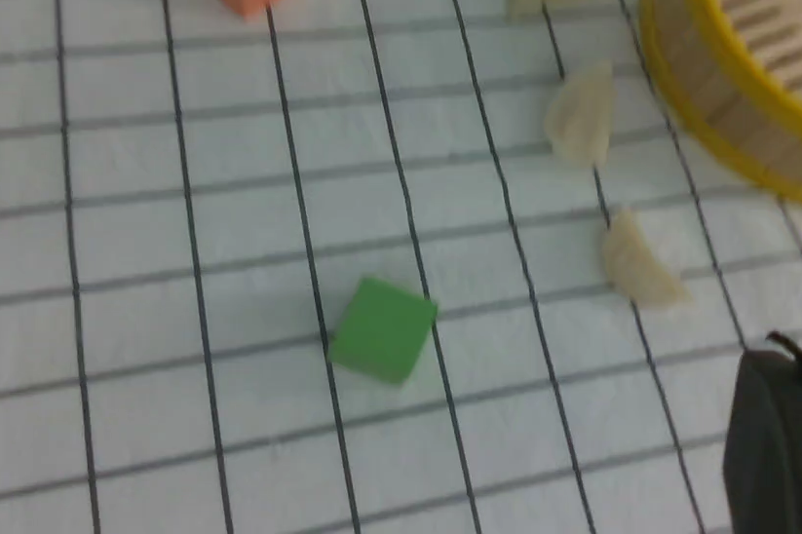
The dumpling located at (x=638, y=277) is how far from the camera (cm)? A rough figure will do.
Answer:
43
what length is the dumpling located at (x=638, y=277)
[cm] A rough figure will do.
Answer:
5
